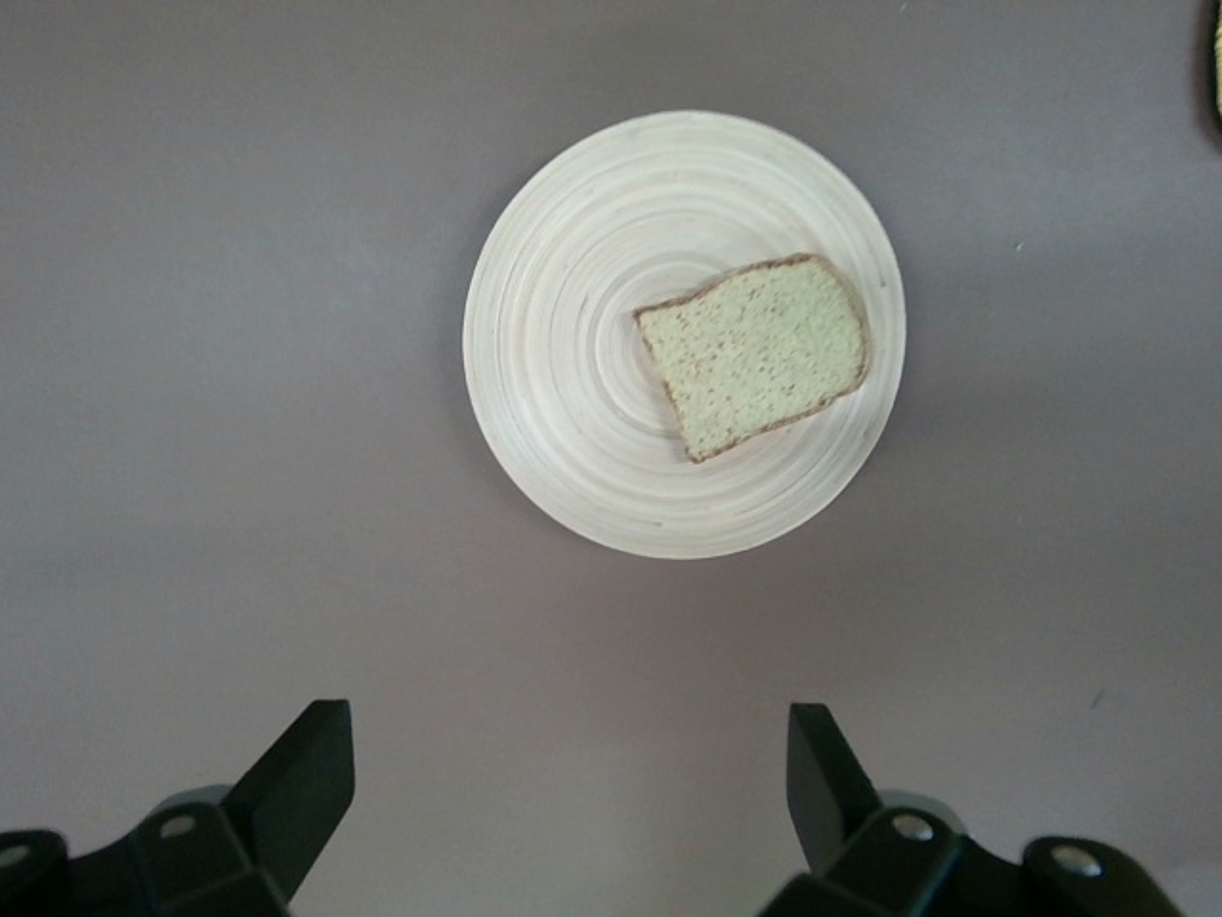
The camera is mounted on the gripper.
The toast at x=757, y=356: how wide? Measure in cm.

14.2 cm

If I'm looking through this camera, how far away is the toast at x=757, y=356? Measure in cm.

51.2 cm

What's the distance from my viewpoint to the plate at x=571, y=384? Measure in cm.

53.6 cm

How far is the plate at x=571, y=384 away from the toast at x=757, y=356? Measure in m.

0.133 m

